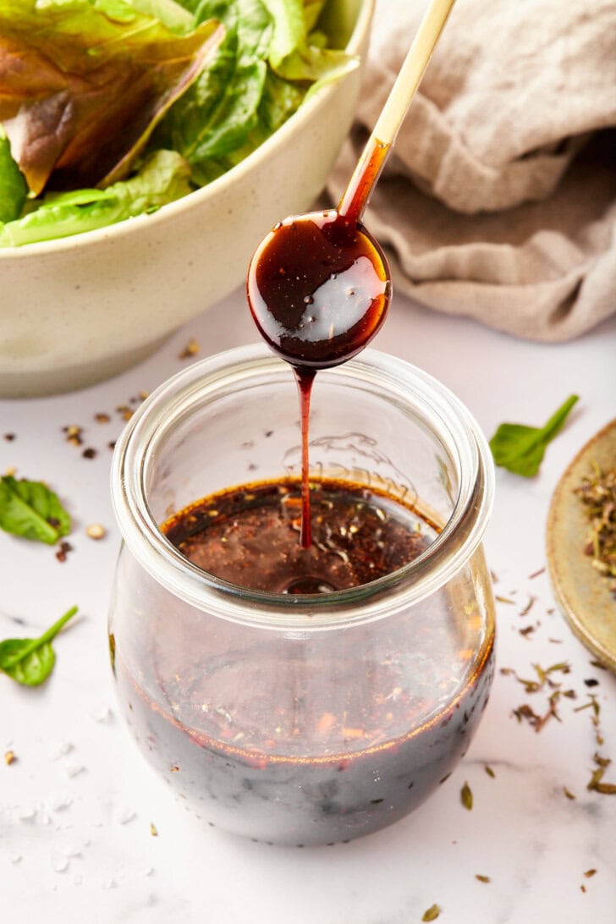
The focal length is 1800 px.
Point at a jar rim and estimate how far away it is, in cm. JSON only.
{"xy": [302, 604], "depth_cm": 36.0}
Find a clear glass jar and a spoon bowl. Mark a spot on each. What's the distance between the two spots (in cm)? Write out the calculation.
Clear glass jar: at (286, 656), depth ≈ 38.0 cm
Spoon bowl: at (319, 289), depth ≈ 38.1 cm
Difference in the image plane ≈ 7.8 cm
Depth difference = 38.1 - 38.0 = 0.1 cm
Distance = sqrt(difference in the image plane^2 + depth difference^2) = sqrt(7.8^2 + 0.1^2) = 7.8 cm
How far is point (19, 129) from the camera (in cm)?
48.0
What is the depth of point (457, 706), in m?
0.392
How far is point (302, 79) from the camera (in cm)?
51.3
